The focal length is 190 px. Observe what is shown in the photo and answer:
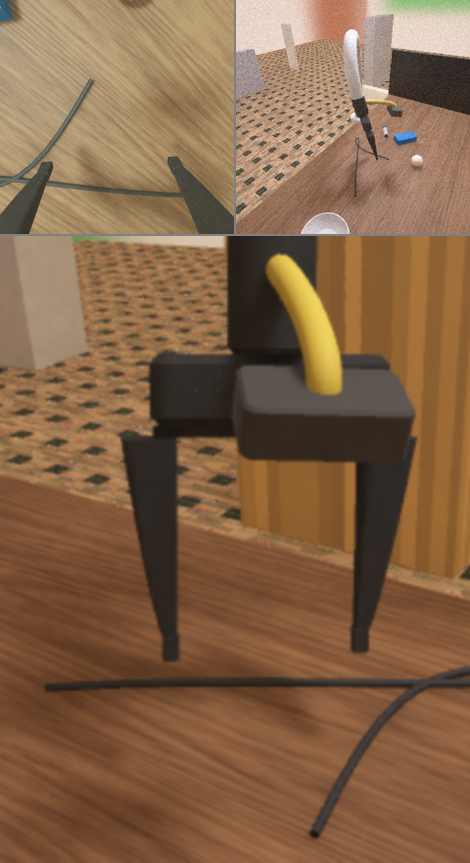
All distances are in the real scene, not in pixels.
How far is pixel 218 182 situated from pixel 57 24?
0.926ft

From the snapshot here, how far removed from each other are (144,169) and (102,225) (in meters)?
0.09

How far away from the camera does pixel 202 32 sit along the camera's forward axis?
221 mm

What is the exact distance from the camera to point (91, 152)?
0.23m

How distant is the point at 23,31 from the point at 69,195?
194 millimetres

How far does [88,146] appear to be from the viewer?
0.738 feet

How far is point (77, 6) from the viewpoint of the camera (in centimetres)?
19.6

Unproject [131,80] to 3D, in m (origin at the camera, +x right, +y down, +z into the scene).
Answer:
(0.016, -0.042, 0.218)

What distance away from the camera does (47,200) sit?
230 mm

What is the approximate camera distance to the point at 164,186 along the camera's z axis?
25.1 centimetres

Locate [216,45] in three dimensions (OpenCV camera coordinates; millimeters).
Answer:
(117, -84, 226)

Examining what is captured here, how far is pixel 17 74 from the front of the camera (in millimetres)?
199

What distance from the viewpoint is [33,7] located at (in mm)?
190

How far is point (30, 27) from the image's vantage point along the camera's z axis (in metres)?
0.19

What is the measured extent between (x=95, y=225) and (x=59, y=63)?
20.8cm

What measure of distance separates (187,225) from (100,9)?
29.9 cm

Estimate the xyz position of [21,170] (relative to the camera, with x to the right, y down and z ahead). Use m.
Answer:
(-0.113, 0.063, 0.218)
